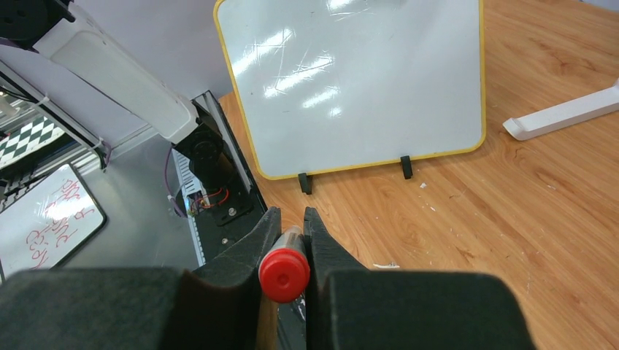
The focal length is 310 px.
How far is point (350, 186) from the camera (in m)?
0.51
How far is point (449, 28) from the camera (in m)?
0.40
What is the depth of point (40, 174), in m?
0.80
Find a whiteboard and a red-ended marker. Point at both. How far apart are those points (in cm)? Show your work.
Whiteboard: at (358, 71), depth ≈ 44.2 cm
Red-ended marker: at (285, 266), depth ≈ 7.1 cm
Offset across the image ≈ 18.3 cm
Depth offset = 44.2 - 7.1 = 37.1 cm
Distance = √(offset across the image² + depth offset²) = √(18.3² + 37.1²) = 41.4 cm
